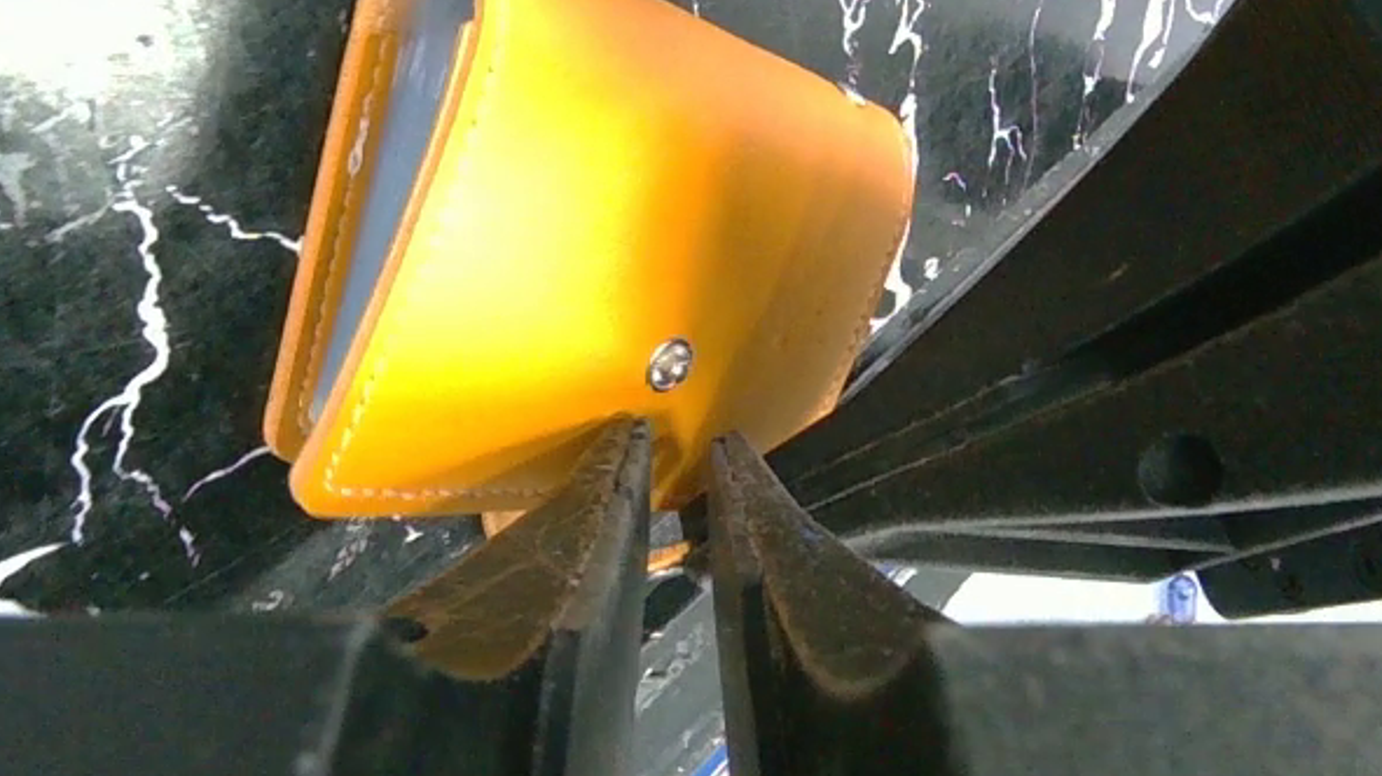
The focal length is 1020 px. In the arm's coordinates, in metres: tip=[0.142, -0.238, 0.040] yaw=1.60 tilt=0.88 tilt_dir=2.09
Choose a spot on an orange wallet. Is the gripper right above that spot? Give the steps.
Orange wallet: at (583, 223)
Spot straight below the gripper: (655, 436)
Gap right in the picture ≈ -0.013 m
Gap up in the picture ≈ 0.039 m
Picture right, in the arm's axes = (cos(yaw), sin(yaw)) = (cos(1.60), sin(1.60)) = (-0.029, 1.000)
Picture up, in the arm's axes = (-sin(yaw), cos(yaw)) = (-1.000, -0.029)
Move = gap right × picture right + gap up × picture up = -0.013 × (-0.029, 1.000) + 0.039 × (-1.000, -0.029) = (-0.039, -0.014) m
New position = tip + move = (0.142, -0.238) + (-0.039, -0.014) = (0.103, -0.252) m
Distance to move = √((-0.039)² + (-0.014)²) = 0.041 m
Lined up (within 0.02 m)? 0.041 ≥ 0.02, so no
